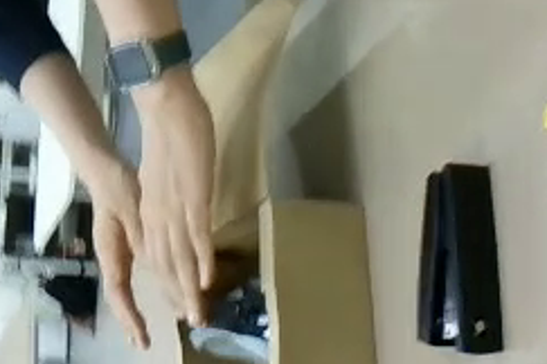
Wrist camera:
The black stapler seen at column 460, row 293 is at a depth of 49 cm.
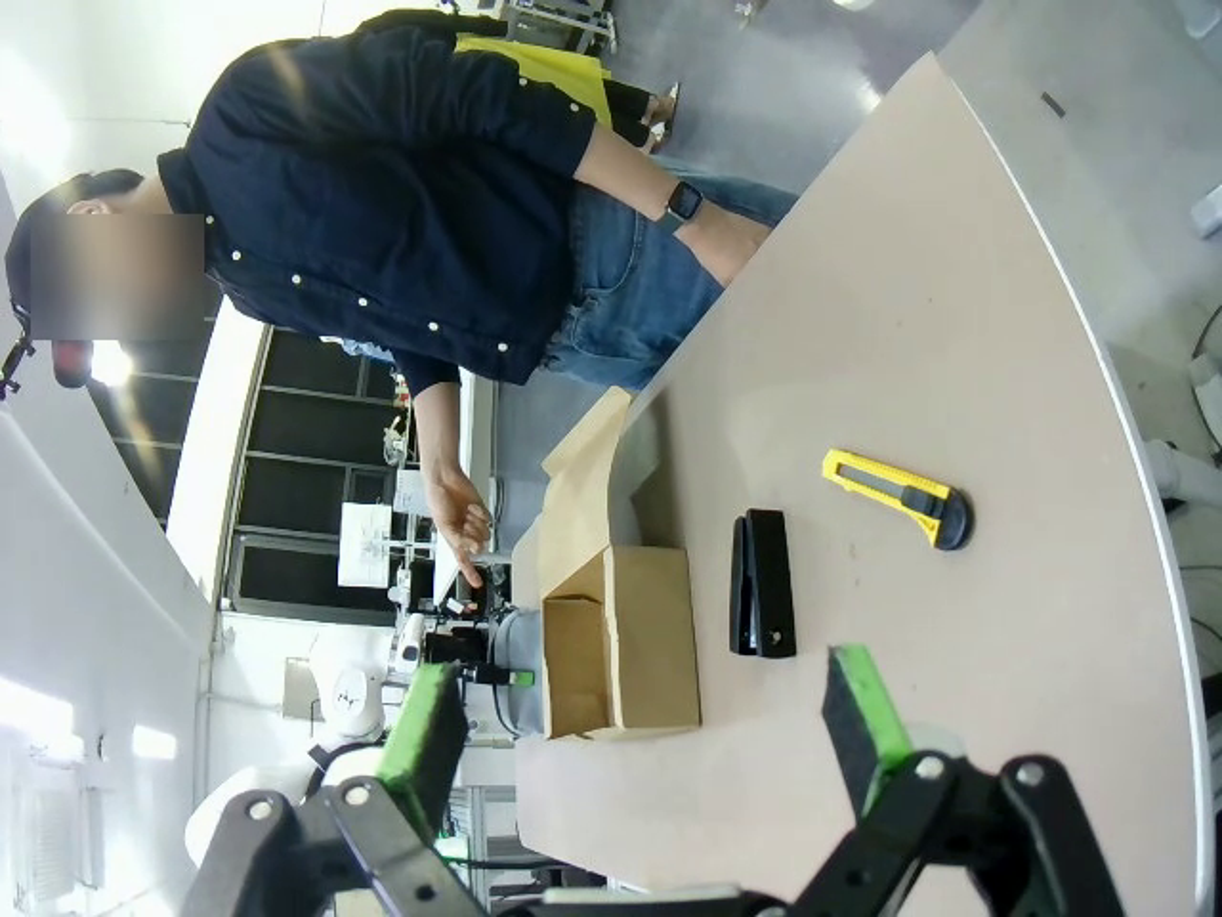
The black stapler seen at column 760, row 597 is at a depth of 52 cm.
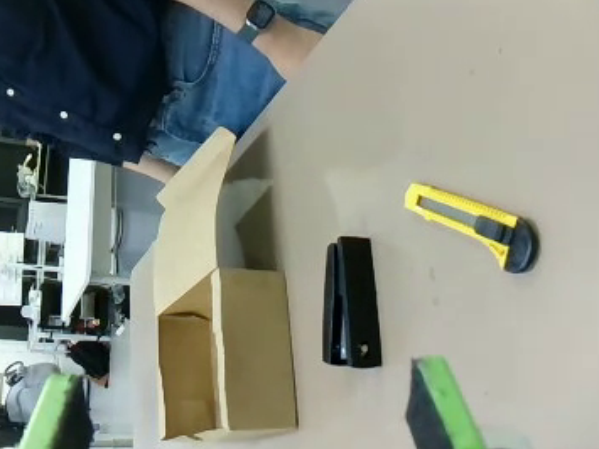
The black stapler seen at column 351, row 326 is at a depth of 52 cm.
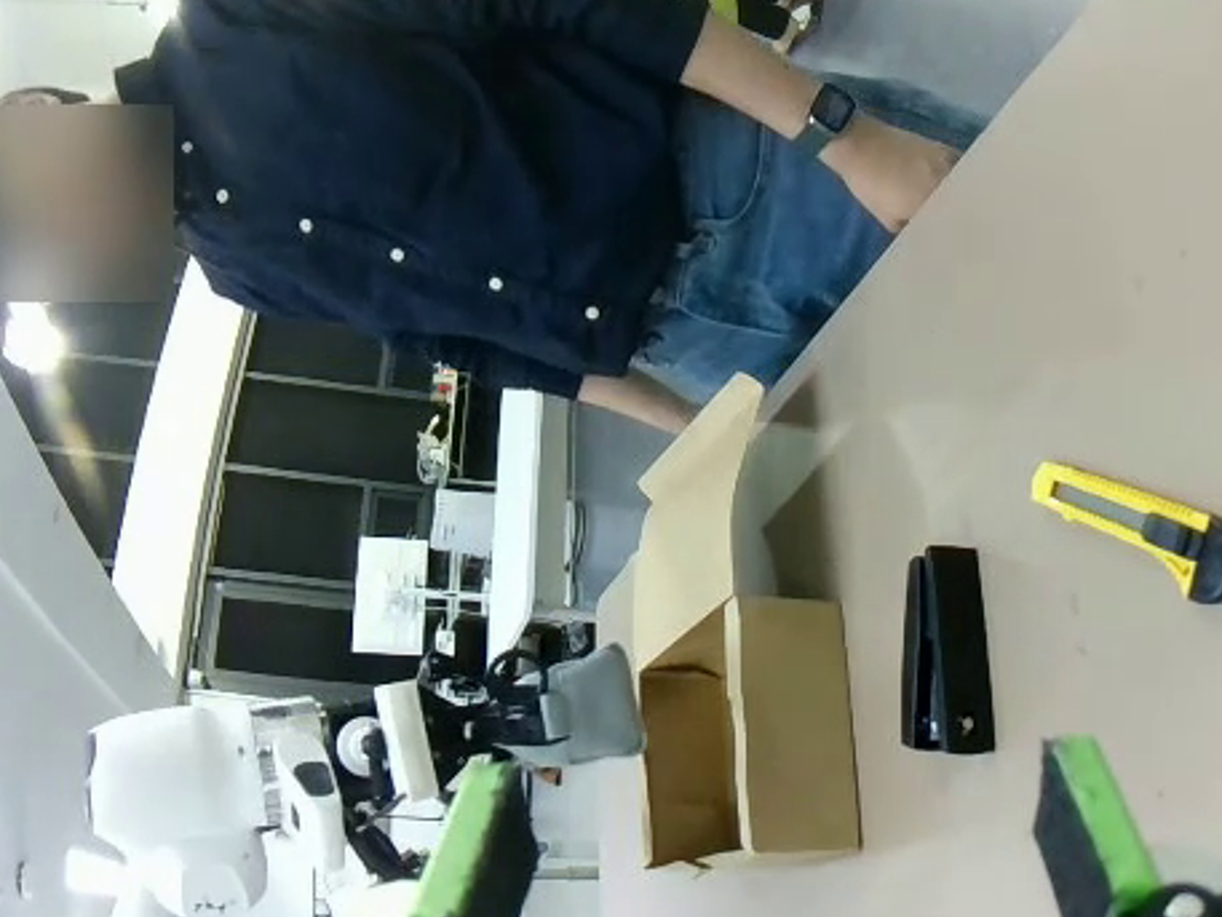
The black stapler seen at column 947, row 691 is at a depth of 52 cm.
